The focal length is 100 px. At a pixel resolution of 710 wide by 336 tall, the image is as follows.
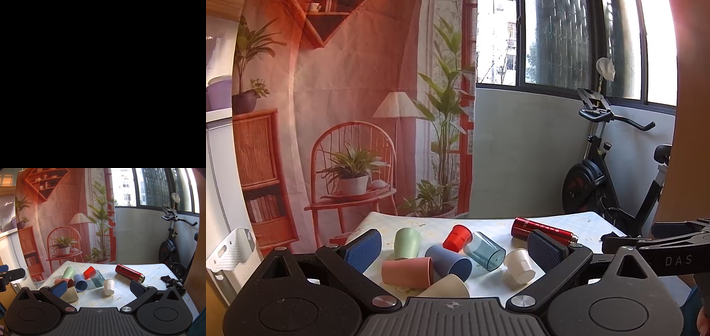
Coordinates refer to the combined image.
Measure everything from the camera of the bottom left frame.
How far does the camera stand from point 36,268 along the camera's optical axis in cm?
98.5

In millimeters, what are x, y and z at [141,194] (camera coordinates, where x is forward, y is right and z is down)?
(1278, 731, -1088)

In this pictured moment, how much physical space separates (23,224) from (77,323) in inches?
45.00

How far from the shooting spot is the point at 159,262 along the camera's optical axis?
135.1 cm

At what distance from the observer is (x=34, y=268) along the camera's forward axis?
3.188ft

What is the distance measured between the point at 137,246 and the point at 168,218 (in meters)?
0.80

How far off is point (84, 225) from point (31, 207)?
66.2 cm

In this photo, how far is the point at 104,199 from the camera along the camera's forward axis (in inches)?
41.02

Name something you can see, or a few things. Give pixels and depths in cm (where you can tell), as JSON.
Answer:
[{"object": "clear teal cup", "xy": [97, 280]}, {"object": "red flask", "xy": [129, 273], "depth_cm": 54.8}, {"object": "white cup", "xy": [108, 286], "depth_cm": 45.3}]

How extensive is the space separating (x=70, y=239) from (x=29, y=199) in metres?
0.71

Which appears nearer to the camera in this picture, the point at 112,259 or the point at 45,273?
the point at 45,273

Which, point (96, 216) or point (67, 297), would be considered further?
point (96, 216)

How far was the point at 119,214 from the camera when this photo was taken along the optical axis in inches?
54.27

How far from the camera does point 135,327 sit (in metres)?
0.04

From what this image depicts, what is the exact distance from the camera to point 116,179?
3.942ft

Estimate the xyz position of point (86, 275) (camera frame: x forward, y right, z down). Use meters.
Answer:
(0.586, -0.077, 0.106)

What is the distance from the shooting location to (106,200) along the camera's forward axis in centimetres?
105.6

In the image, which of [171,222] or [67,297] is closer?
[67,297]
